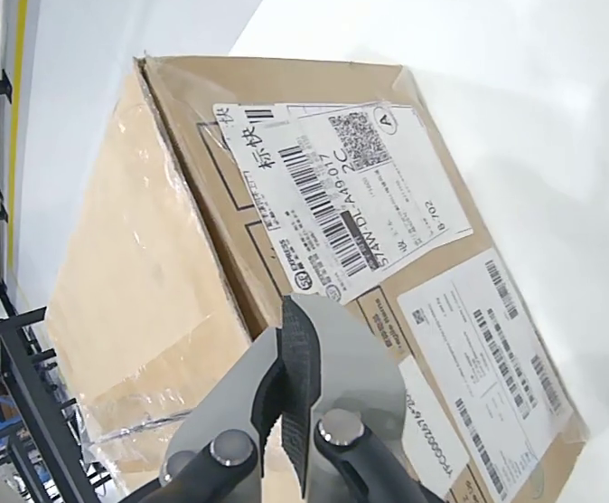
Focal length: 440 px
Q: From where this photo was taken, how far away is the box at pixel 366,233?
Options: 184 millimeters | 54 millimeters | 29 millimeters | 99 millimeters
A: 184 millimeters
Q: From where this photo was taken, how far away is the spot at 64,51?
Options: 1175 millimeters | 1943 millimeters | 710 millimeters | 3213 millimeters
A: 1943 millimeters
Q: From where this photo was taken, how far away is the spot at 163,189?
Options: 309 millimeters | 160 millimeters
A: 160 millimeters
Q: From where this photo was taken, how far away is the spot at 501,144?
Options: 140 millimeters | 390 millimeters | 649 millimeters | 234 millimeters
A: 234 millimeters
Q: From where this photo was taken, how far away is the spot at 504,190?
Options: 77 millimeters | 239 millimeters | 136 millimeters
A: 239 millimeters
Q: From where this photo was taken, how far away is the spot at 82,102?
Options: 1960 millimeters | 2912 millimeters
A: 1960 millimeters
